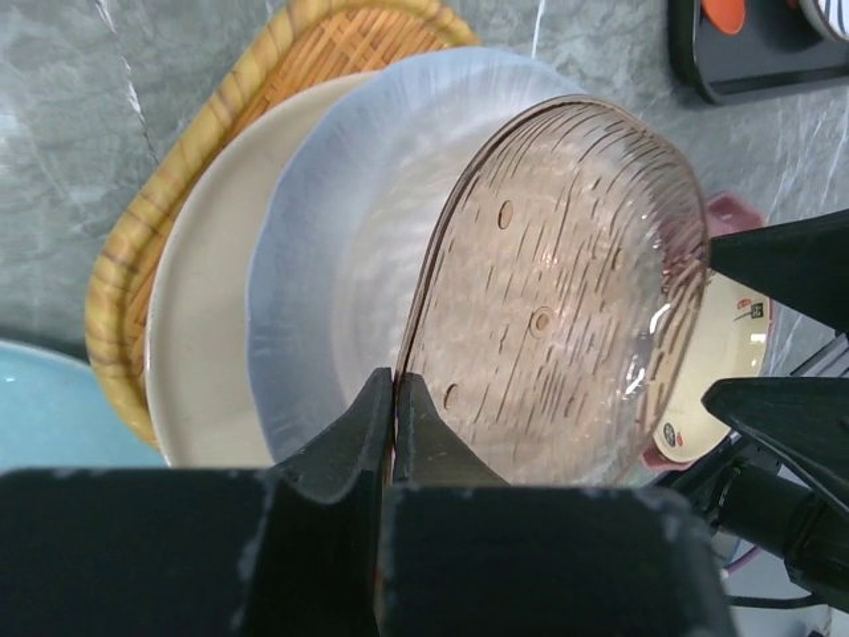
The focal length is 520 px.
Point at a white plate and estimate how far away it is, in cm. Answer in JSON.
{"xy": [361, 195], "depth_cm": 15.5}
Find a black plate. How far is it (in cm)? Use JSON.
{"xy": [776, 56], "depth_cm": 37.0}
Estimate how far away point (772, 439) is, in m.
0.162
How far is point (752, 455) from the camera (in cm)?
46.6
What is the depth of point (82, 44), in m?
0.160
